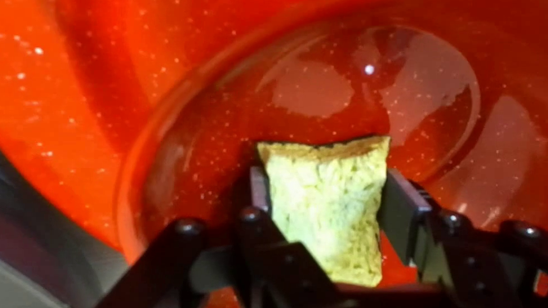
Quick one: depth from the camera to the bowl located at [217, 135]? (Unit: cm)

15.7

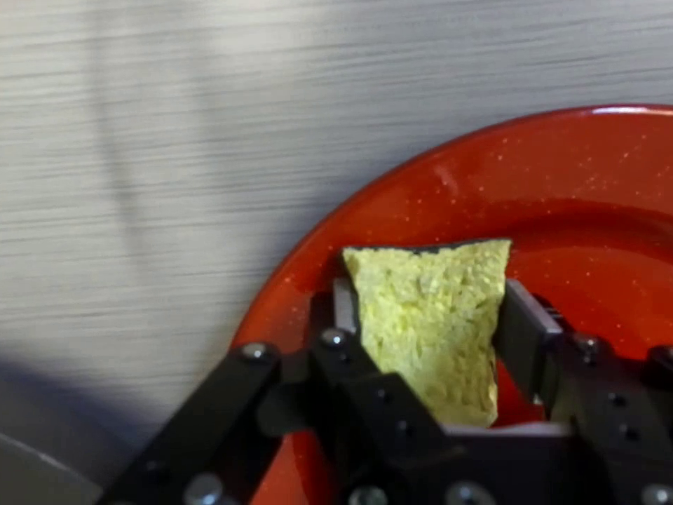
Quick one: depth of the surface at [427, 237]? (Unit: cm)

16.3

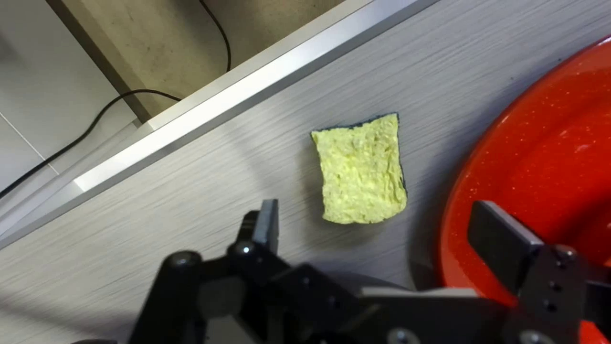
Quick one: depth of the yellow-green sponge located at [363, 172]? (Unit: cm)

21.6

